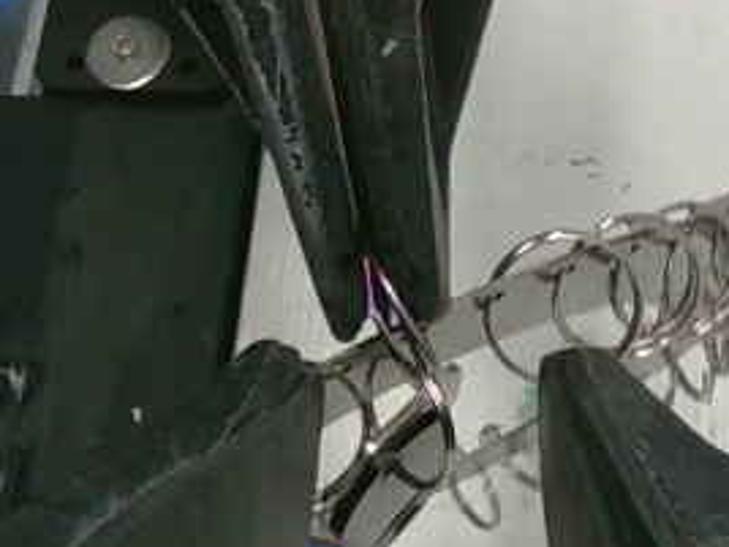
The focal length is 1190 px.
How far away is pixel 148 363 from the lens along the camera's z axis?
38.3 cm

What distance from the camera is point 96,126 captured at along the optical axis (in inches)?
16.36

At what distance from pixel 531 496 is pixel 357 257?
0.744 ft

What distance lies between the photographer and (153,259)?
15.57 inches

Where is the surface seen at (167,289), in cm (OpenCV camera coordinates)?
(-6.3, 0.5, 39.1)

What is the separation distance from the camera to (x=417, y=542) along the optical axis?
35.2cm

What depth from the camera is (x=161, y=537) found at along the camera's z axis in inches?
3.49

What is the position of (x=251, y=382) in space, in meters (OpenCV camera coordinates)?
(-0.012, 0.012, 0.128)

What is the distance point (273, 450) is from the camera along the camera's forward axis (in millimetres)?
124

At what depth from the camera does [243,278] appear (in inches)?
15.48

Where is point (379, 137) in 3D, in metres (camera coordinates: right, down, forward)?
(0.002, -0.016, 0.138)

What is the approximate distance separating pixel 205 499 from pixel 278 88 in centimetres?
5.7

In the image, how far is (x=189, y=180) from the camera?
404 mm

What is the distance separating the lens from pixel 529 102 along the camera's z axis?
40.0cm
